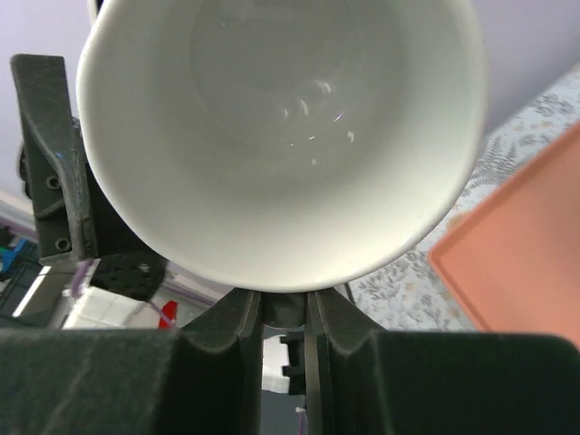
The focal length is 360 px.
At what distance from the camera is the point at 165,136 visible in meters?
0.111

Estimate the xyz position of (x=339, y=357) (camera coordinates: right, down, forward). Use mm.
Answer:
(6, 16, 43)

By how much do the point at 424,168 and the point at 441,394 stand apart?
8.4 centimetres

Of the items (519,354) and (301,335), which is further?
(301,335)

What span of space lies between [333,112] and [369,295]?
0.537m

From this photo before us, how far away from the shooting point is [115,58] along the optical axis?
86mm

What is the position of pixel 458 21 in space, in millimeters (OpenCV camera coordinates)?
(39, -47, 83)

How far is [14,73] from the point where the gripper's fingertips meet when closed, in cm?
15.4

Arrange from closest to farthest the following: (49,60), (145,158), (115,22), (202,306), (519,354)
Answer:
(519,354), (115,22), (145,158), (49,60), (202,306)

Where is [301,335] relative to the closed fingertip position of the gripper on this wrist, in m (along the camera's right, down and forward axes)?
(0.017, 0.143, 0.356)

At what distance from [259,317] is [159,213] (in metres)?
0.040

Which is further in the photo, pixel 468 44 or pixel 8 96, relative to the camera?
pixel 8 96

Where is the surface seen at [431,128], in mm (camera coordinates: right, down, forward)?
(41, -27, 104)

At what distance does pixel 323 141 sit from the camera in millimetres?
140

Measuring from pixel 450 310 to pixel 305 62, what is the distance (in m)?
0.473

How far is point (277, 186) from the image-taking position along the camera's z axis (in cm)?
13.1

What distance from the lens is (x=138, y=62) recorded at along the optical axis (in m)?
0.095

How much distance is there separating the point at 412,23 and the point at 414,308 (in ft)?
1.706

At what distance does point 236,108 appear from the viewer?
0.140 metres

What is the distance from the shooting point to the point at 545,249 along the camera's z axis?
0.443m

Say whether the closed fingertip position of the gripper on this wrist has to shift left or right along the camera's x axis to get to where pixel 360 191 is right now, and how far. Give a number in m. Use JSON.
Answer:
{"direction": "right", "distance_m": 0.025}

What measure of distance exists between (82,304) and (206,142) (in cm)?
28.0

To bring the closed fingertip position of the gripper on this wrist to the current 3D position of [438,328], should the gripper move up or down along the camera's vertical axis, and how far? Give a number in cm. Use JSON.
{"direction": "down", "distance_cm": 13.5}

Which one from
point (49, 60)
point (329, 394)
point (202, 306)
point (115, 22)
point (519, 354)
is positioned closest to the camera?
point (519, 354)

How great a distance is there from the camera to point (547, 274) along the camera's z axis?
42.7cm

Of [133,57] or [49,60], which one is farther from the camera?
[49,60]

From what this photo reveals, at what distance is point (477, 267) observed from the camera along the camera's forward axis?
496 millimetres
